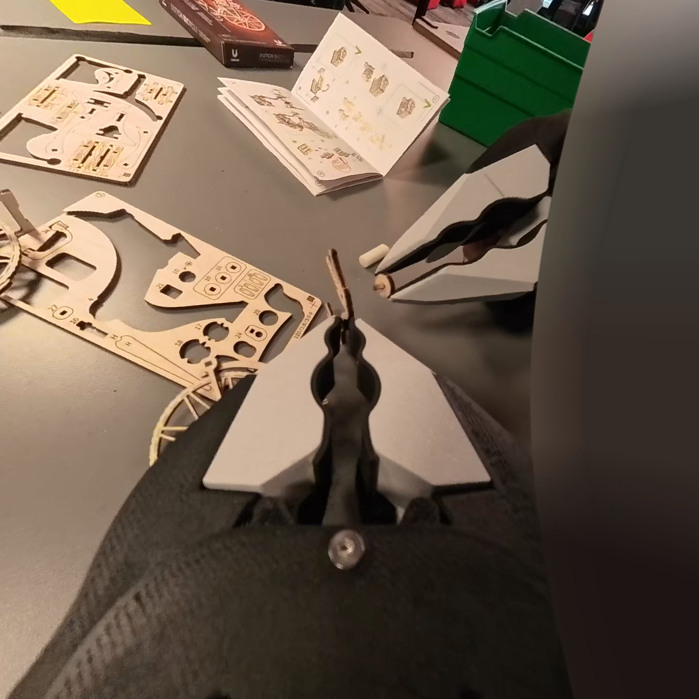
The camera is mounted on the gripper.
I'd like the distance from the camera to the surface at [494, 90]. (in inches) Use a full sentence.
Along the camera's viewing axis, the surface at [494, 90] is 13.9 inches out.
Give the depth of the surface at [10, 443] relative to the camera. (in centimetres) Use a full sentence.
The surface at [10, 443] sits 12.3 centimetres from the camera.
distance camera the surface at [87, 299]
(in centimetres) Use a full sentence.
The surface at [87, 299] appears at a camera distance of 15.9 centimetres.
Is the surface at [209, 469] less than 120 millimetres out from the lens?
yep
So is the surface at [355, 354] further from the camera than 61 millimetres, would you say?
yep
